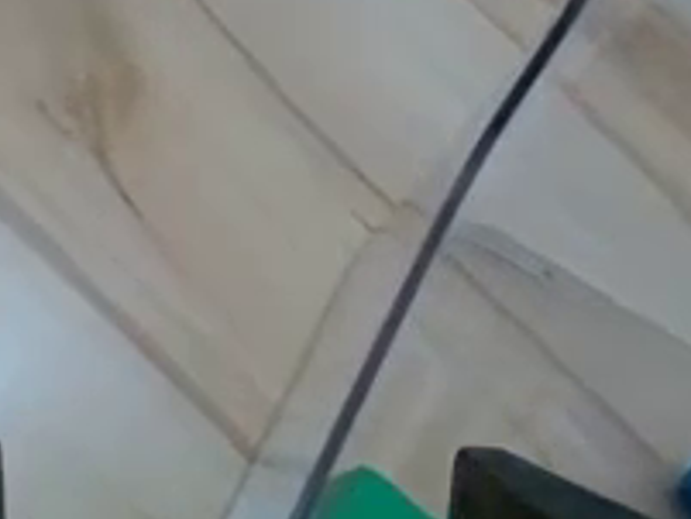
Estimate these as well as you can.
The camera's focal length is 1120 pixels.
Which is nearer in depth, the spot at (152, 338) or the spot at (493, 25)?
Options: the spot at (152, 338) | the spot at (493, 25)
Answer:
the spot at (152, 338)
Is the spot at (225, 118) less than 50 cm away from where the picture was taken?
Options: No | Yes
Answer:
Yes
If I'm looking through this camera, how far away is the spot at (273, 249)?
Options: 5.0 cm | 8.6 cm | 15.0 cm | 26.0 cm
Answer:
26.0 cm
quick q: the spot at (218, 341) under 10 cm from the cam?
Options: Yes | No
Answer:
No
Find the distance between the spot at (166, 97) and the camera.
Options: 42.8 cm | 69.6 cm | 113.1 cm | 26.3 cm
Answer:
26.3 cm
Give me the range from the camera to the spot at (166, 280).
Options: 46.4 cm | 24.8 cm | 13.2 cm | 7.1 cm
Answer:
24.8 cm
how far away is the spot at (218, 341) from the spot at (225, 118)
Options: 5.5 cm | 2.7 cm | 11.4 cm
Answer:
5.5 cm
